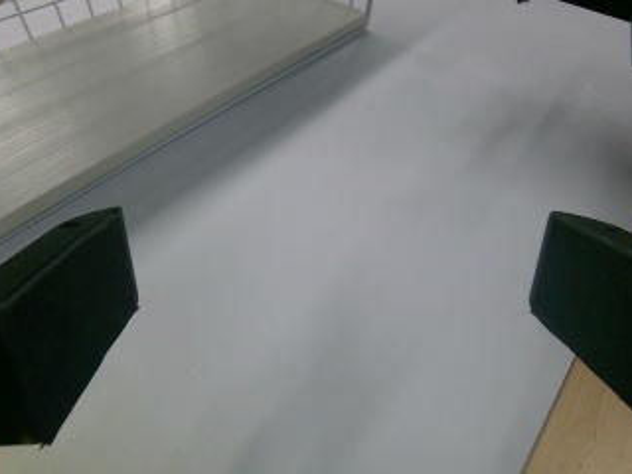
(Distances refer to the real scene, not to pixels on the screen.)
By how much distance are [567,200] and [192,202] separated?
21.8cm

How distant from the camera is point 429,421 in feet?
0.555

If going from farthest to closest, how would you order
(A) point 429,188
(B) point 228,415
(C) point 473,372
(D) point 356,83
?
(D) point 356,83
(A) point 429,188
(C) point 473,372
(B) point 228,415

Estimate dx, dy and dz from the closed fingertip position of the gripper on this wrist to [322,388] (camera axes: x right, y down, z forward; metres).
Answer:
(-0.004, 0.055, 0.061)

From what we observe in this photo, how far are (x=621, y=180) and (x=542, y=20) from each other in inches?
8.86

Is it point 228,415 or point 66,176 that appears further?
point 66,176

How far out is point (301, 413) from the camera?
0.166 m

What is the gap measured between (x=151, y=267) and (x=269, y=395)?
8.6 centimetres

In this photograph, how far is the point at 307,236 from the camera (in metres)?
0.224

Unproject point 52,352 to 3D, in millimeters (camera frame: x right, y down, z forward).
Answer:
(-41, 18, 65)

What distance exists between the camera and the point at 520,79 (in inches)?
13.39

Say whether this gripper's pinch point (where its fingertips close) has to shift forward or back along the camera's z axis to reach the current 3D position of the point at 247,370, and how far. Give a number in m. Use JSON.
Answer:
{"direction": "forward", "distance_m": 0.063}

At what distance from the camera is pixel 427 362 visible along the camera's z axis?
0.185 meters

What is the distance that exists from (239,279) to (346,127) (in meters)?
0.137

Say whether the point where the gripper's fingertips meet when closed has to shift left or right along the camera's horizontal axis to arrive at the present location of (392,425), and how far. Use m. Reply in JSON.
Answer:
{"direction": "right", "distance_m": 0.022}

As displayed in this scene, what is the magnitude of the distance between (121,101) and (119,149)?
4.8 cm

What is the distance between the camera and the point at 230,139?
0.884ft

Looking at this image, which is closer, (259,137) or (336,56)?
(259,137)

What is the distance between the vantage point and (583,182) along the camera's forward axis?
26.7cm

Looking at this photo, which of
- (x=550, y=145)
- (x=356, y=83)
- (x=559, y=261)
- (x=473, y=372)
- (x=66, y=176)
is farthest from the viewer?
(x=356, y=83)

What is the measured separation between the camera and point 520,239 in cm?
23.4

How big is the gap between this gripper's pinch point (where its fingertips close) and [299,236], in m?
0.112

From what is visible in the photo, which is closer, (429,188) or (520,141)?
(429,188)

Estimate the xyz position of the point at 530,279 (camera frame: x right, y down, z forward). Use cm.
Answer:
(10.8, 2.1, 21.8)

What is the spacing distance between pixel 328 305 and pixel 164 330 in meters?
0.074

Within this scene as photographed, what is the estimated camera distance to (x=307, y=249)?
21.8cm

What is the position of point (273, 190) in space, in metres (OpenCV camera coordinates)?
(-0.024, -0.026, 0.244)
